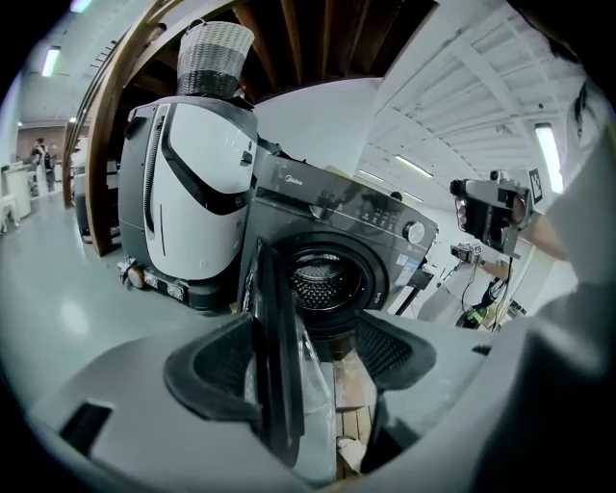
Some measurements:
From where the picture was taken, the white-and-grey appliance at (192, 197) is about 18.8 inches away.
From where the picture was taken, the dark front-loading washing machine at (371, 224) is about 15.6 inches away.
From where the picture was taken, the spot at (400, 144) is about 107.7 inches away.
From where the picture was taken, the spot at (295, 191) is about 14.8 inches away.
